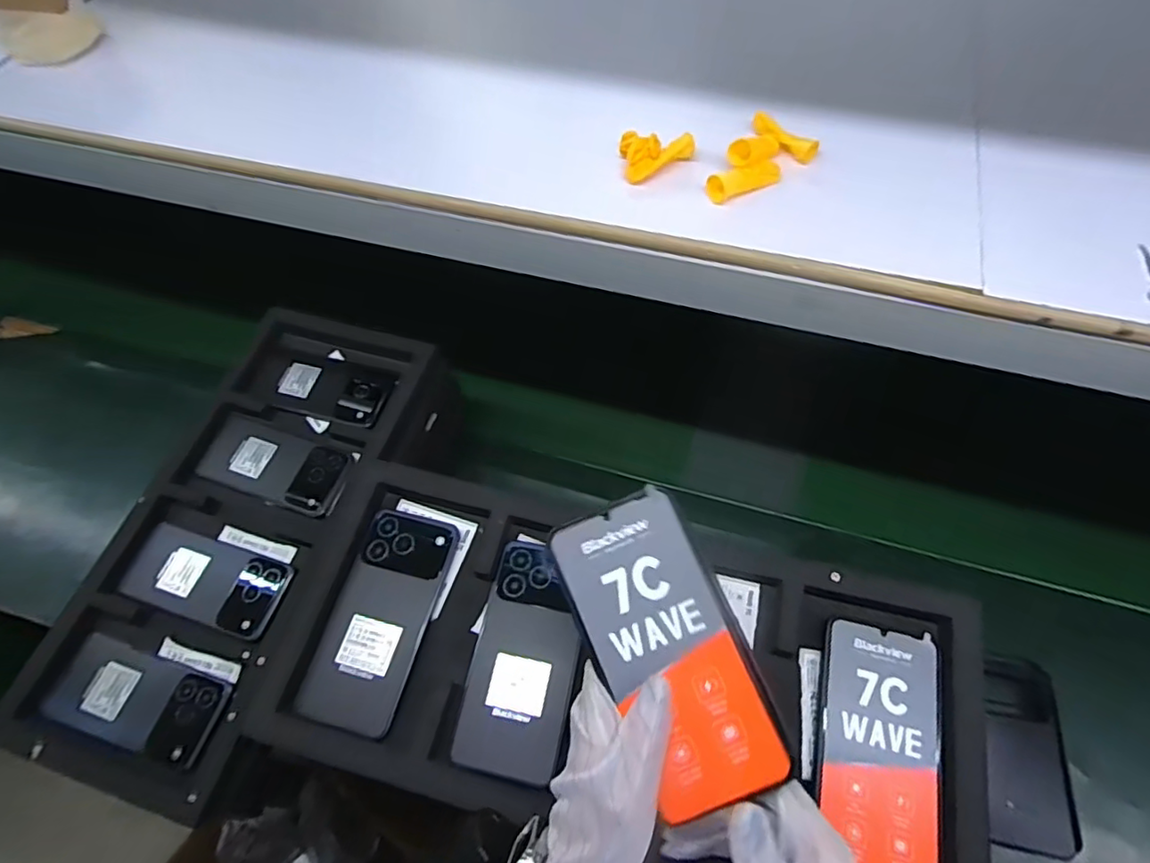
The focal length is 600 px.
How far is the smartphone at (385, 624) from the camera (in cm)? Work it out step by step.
Opposite edges: (421, 517), (337, 729)
True size across the view: about 17.5 cm
Size in pixels = sqrt((421 - 337)^2 + (729 - 517)^2) = 228 px
Depth = focal length * true size / size in pixels = 600 * 17.5 / 228 = 46.1 cm
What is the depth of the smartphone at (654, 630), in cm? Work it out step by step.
Opposite edges: (607, 508), (735, 803)
True size across the view: about 17.3 cm
Size in pixels = sqrt((735 - 607)^2 + (803 - 508)^2) = 322 px
Depth = focal length * true size / size in pixels = 600 * 17.3 / 322 = 32.2 cm
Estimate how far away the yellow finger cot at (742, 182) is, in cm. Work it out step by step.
Opposite edges: (706, 193), (779, 167)
True size across the view: about 5.9 cm
Size in pixels = sqrt((779 - 706)^2 + (193 - 167)^2) = 77 px
Depth = focal length * true size / size in pixels = 600 * 5.9 / 77 = 46.0 cm
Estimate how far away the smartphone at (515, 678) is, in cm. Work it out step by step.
Opposite edges: (544, 546), (494, 776)
True size across the view: about 17.3 cm
Size in pixels = sqrt((544 - 494)^2 + (776 - 546)^2) = 235 px
Depth = focal length * true size / size in pixels = 600 * 17.3 / 235 = 44.2 cm
